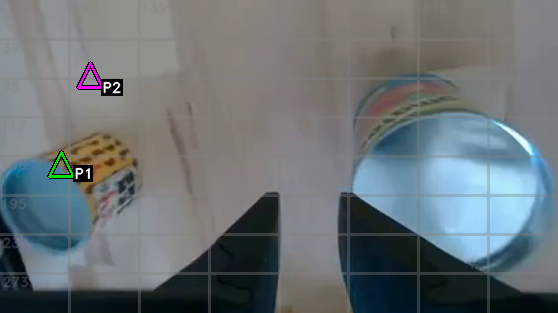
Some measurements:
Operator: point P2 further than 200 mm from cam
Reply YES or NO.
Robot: YES
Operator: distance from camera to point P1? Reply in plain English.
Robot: 218 mm, roughly.
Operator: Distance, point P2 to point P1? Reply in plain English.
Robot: approx 70 mm
